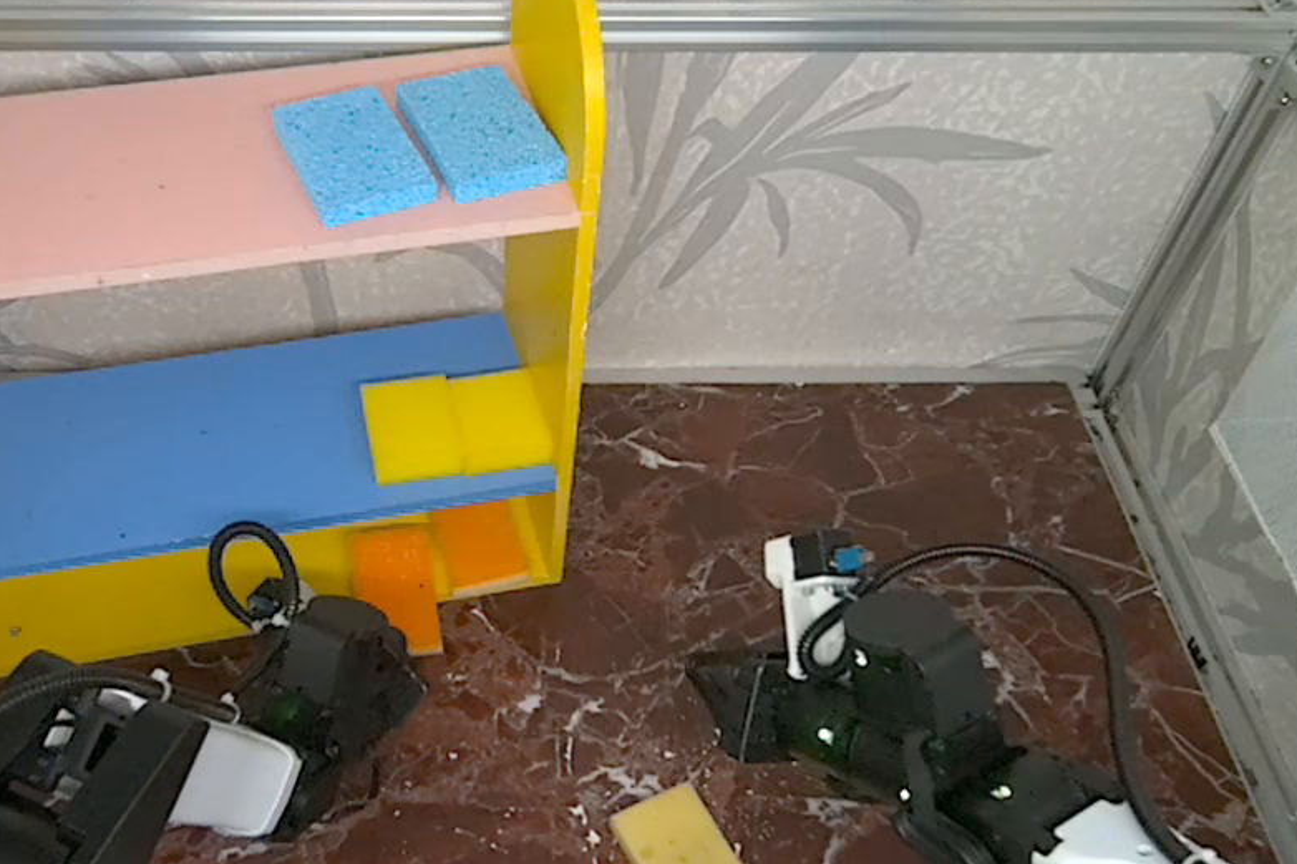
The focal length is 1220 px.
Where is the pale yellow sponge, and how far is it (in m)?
(682, 856), 0.899 m
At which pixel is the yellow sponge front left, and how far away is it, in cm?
(415, 430), 96.9 cm
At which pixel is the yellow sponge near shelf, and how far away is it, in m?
(503, 428), 0.973 m
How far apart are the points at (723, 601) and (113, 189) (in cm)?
61.0
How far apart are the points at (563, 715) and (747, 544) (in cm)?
24.9
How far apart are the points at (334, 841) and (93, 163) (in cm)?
51.7
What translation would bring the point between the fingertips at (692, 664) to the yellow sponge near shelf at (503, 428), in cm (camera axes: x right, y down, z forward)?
-12.8, -16.9, 12.8
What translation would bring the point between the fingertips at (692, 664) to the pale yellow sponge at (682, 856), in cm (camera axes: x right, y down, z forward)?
0.2, 15.0, 5.4
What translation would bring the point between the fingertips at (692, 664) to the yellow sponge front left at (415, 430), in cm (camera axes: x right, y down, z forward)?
-19.8, -16.7, 12.4
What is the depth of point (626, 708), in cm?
100.2
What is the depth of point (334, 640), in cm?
78.3
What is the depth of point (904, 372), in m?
1.276
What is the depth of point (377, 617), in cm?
83.3
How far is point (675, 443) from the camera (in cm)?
119.0
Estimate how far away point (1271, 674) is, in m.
1.057
